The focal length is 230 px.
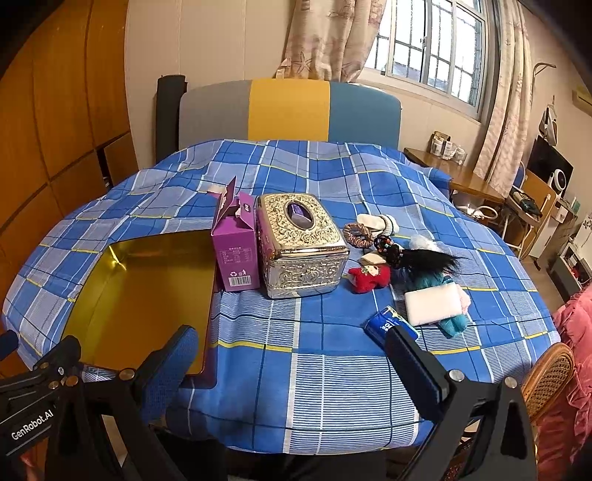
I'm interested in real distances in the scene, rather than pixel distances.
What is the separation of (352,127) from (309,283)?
3.037 feet

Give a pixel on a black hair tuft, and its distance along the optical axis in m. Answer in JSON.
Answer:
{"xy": [426, 257], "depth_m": 0.348}

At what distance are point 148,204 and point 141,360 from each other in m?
0.509

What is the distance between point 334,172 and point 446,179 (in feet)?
1.925

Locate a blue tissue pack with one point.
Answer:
(387, 326)

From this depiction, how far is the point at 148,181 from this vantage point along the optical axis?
2.347 ft

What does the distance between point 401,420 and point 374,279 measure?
234 mm

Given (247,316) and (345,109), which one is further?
(345,109)

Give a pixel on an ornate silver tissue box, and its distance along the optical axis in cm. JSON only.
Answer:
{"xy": [302, 244], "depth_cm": 30.7}

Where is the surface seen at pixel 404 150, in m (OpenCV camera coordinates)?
(0.727, -0.692, 1.211)

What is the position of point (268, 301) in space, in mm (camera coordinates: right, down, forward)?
(-35, 69, 356)

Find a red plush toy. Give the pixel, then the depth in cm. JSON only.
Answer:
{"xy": [370, 278], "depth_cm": 36.5}

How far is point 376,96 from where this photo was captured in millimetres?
864

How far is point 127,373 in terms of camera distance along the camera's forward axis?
62 millimetres

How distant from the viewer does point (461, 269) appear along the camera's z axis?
44.3cm

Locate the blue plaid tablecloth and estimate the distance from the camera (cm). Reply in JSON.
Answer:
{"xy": [296, 178], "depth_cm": 73.8}

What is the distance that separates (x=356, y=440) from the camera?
0.673ft

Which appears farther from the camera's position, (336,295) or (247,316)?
(336,295)

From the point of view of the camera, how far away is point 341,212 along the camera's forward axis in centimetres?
57.6

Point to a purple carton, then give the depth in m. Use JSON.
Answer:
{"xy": [237, 252], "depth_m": 0.315}

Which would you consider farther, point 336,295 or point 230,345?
point 336,295

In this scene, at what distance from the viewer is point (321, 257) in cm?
31.4

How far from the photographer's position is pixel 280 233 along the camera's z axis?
12.53 inches
